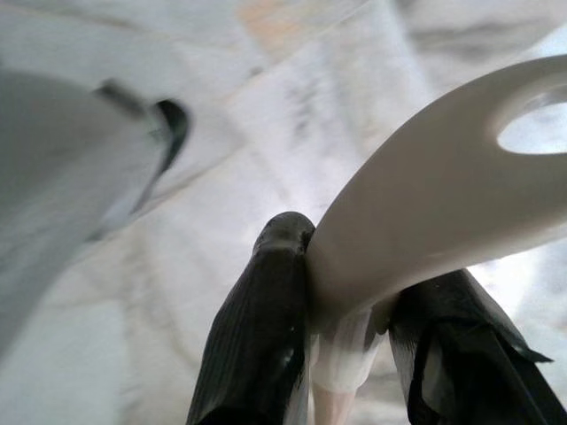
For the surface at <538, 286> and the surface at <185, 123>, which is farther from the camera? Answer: The surface at <538, 286>.
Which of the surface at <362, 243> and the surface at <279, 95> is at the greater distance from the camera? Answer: The surface at <279, 95>.
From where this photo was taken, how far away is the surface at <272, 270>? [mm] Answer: 61 mm.
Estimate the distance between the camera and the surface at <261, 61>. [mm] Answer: 563 mm.
